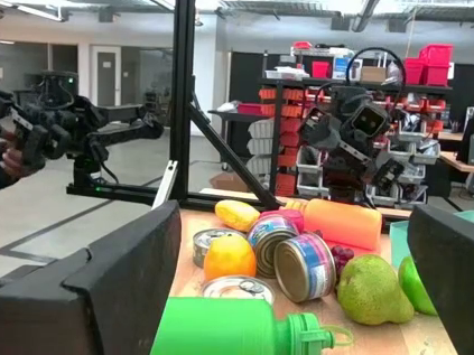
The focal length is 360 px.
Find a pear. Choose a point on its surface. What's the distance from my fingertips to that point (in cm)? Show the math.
Where the fingertips would meet: pixel (292, 216), depth ≈ 10.9 cm
Pear: pixel (373, 300), depth ≈ 40.9 cm
Forward = object depth - fingertip depth = 40.9 - 10.9 = 30.0 cm
Right of the fingertips ≈ 12.2 cm
Down from the fingertips ≈ 14.7 cm
Distance = √(forward² + right² + down²) = √(30.0² + 12.2² + 14.7²) = 35.6 cm
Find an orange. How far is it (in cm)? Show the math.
Position in the image: (229, 260)
Opposite edges: (205, 259), (253, 254)
Apparent size = √((253 - 205)² + (259 - 254)²) = 48 px
Actual size ≈ 6.4 cm
Depth = focal length · actual size / apparent size = 360 · 6.4 / 48 = 48.0 cm
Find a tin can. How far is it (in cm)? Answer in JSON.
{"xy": [273, 230], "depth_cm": 52.3}
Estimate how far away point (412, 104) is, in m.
2.13
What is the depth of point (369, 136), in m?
0.61
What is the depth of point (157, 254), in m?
0.09
